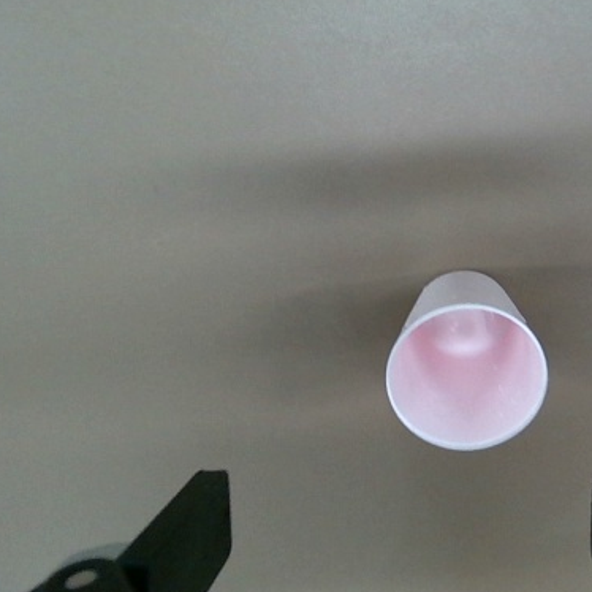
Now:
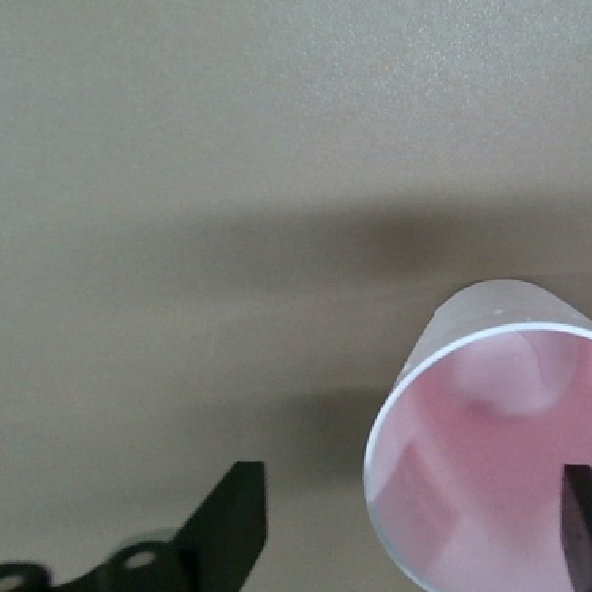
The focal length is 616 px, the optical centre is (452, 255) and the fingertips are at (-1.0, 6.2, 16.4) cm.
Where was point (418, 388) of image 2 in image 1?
[415, 330]
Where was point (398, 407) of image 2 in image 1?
[402, 343]
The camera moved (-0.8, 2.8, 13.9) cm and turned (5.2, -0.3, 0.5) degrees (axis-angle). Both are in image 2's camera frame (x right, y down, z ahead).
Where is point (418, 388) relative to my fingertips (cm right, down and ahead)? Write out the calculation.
Same point in image 1: (415, 330)
Lens distortion: small
Corrected for the turn = (415, 330) rotated by (-5.2, 0.3, -0.5) degrees = (419, 388)
Shift in x = 419 - 418 = 1 px, too small to triangulate
Estimated depth ≈ 20.3 cm
Right of the camera = (x - centre x) × depth / focal length = (418 - 452) × 20.3 / 616 = -1.1 cm
Down from the camera = (y - centre y) × depth / focal length = (388 - 255) × 20.3 / 616 = 4.4 cm
From the fingertips = (right, down, depth) - fingertips = (-1.1, 4.4, 20.3) - (-1.0, 6.2, 16.4) = (-0.1, -1.8, 3.9) cm
Between the fingers? no
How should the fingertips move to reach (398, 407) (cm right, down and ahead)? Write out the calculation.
Same point in image 1: (402, 343)
Lens distortion: small, but there's too little parallax to triangulate reliably
Estimated depth ≈ 16.8 cm
Right of the camera = (x - centre x) × depth / focal length = (398 - 452) × 16.8 / 616 = -1.5 cm
Down from the camera = (y - centre y) × depth / focal length = (407 - 255) × 16.8 / 616 = 4.1 cm
From the fingertips = (right, down, depth) - fingertips = (-1.5, 4.1, 16.8) - (-1.0, 6.2, 16.4) = (-0.5, -2.1, 0.4) cm
Between the fingers? no
